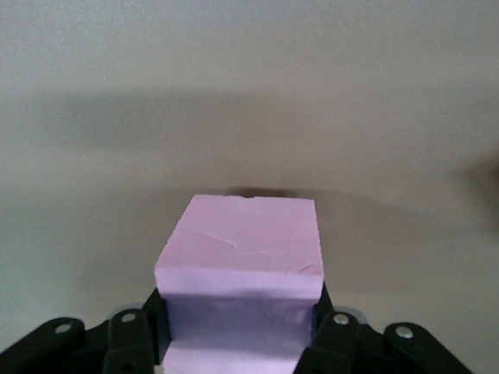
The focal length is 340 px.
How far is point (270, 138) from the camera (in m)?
0.180
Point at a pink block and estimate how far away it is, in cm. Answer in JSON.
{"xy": [240, 269], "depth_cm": 12.6}
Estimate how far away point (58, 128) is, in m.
0.190
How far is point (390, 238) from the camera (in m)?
0.200
